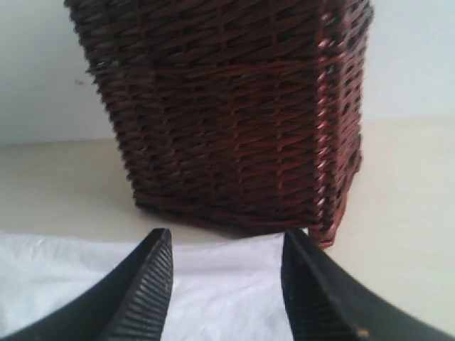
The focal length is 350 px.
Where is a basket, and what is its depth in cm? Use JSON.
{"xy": [231, 97], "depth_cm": 33.3}
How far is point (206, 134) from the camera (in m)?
0.371
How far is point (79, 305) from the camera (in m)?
0.072
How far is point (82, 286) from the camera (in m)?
0.378
